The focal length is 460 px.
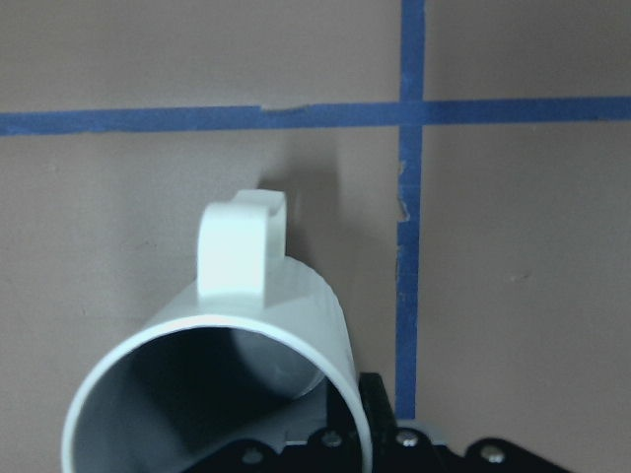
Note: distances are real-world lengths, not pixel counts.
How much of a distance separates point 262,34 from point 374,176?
0.075 m

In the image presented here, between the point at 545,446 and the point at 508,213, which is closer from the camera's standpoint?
the point at 508,213

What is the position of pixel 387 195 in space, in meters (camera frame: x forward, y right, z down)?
(0.202, 0.031, -0.019)

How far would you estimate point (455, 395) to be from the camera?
220mm

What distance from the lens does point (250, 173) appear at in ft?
0.661

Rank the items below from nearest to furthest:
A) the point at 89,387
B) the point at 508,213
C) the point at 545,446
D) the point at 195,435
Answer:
the point at 89,387 → the point at 195,435 → the point at 508,213 → the point at 545,446

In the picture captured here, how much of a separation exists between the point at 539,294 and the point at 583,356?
3.8 cm

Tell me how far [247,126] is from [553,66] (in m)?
0.131

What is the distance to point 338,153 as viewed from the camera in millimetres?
199

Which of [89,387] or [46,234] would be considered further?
[46,234]

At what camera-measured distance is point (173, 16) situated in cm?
18.9

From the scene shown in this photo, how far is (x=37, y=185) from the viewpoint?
20.4 centimetres

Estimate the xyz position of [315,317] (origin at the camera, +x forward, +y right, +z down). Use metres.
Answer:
(0.147, -0.001, 0.026)

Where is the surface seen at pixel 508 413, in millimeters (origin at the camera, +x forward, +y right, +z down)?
(222, 92, 85)

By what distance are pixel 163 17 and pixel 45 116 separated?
0.220ft

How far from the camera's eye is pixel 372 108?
195mm

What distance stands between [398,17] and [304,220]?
0.093 m

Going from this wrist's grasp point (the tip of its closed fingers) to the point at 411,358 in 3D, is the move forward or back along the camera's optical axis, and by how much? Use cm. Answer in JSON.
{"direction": "forward", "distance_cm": 5.7}

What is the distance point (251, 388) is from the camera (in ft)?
0.697

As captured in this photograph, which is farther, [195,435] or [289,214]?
[289,214]

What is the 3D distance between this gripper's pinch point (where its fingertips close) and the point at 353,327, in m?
0.057

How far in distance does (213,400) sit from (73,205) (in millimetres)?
108

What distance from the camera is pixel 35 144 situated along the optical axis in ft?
0.658

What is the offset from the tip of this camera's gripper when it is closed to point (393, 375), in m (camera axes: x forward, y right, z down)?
(0.059, 0.024, 0.008)

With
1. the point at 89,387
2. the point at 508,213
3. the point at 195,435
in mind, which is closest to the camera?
the point at 89,387

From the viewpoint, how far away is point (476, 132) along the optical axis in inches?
7.71

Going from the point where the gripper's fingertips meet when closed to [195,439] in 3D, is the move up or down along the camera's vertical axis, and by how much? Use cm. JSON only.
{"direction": "down", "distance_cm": 2.0}
